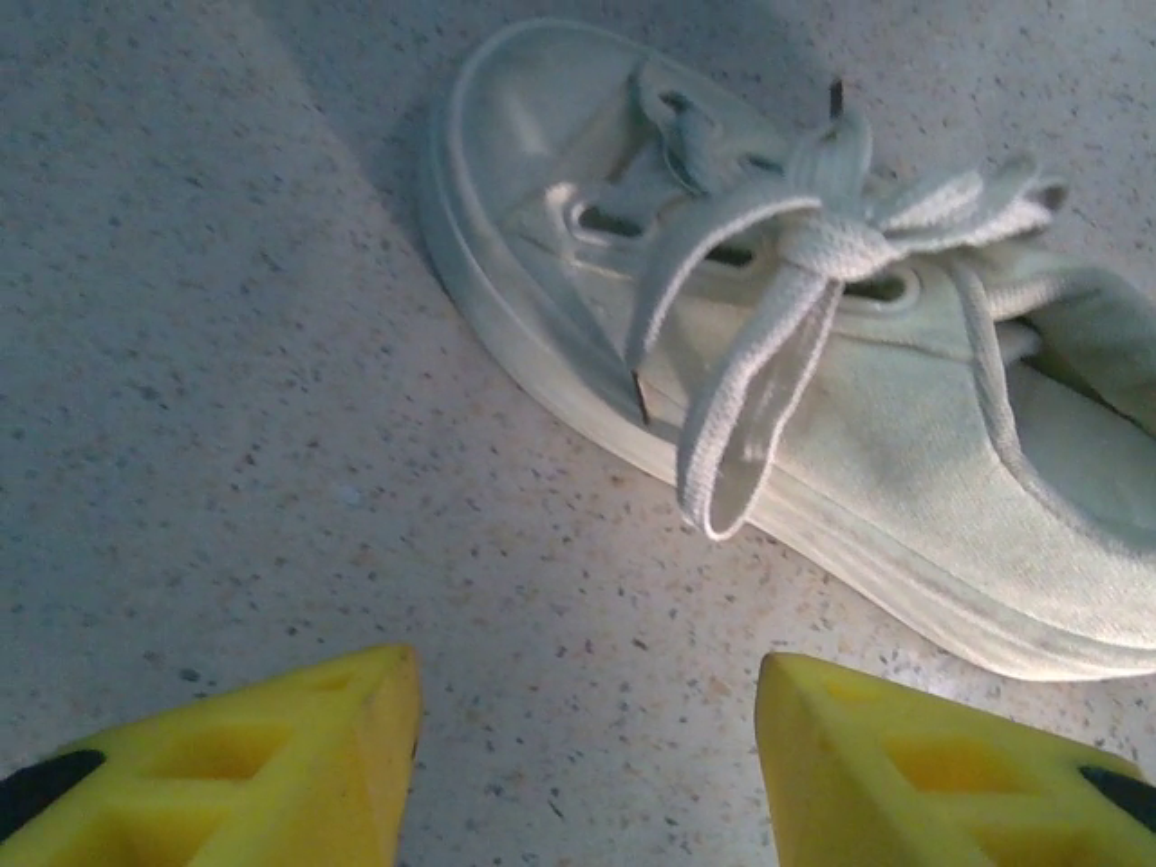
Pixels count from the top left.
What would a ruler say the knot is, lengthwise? Maybe 2.2 cm.
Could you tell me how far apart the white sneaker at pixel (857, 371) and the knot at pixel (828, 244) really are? 2.7 cm
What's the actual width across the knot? roughly 1.1 cm
